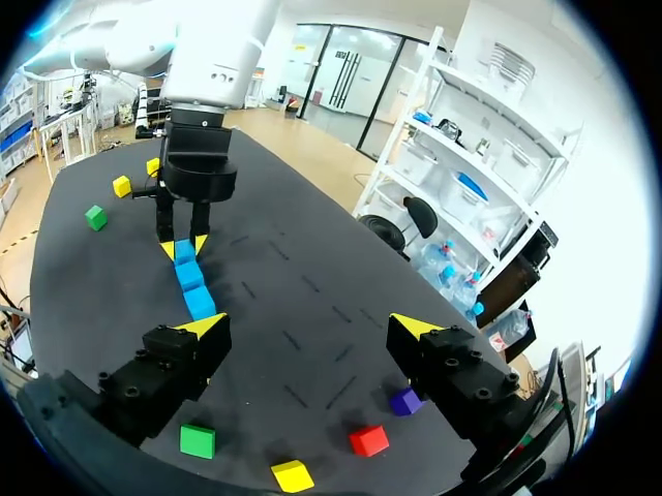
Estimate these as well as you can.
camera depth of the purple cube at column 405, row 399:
19.5 cm
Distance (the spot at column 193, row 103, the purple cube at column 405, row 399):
38.5 cm
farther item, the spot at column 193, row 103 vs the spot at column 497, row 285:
The spot at column 497, row 285
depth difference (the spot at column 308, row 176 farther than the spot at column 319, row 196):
163.5 cm
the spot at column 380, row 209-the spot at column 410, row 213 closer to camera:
The spot at column 410, row 213
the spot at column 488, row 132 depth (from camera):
115.4 cm
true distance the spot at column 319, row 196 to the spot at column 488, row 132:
166.5 cm
